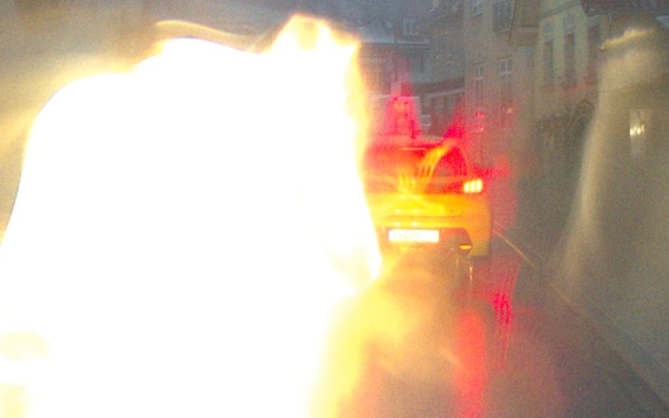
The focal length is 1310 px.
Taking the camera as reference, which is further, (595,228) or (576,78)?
(576,78)

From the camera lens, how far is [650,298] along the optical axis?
37.4ft

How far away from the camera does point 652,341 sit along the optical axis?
9293 millimetres

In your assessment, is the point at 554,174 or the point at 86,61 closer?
the point at 86,61

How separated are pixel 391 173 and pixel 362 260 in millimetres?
870

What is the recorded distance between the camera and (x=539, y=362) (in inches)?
348

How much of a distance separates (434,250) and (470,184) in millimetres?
742

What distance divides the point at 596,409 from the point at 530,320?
129 inches

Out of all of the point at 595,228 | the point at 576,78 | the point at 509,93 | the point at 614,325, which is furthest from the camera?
the point at 509,93

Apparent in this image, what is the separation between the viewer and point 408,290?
510 inches

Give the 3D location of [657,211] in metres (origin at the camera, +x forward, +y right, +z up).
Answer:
(20.05, 4.98, -0.05)

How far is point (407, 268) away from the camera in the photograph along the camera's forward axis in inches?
512

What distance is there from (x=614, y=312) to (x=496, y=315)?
2332mm

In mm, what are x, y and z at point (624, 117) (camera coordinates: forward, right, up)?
(22084, 4950, 1475)

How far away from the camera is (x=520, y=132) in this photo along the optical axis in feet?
145

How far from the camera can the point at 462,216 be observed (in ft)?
42.9

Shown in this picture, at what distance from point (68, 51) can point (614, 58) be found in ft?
39.8

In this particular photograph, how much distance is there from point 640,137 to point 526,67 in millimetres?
24891

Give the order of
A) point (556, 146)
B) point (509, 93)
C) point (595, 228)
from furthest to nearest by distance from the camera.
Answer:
point (509, 93), point (556, 146), point (595, 228)

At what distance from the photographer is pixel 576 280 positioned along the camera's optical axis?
1308 centimetres

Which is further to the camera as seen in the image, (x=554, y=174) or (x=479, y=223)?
(x=554, y=174)

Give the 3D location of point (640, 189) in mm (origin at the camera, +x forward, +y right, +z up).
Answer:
(22128, 5215, 300)

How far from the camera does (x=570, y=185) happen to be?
27164mm
